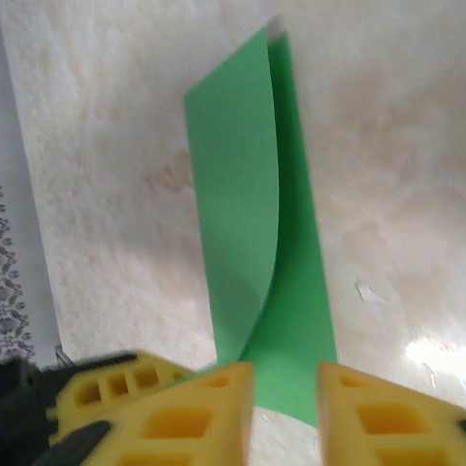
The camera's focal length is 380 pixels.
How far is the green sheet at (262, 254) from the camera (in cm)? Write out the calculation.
Physical size ≈ 19.8 cm
Endpoints: (237, 51), (283, 413)
Size in the image = √((283 − 237)² + (413 − 51)²) = 365 px
Depth = focal length × physical size / size in the image = 380 × 19.8 / 365 = 20.6 cm
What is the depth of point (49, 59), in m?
0.436
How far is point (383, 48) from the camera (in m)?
0.136
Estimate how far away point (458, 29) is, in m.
0.117
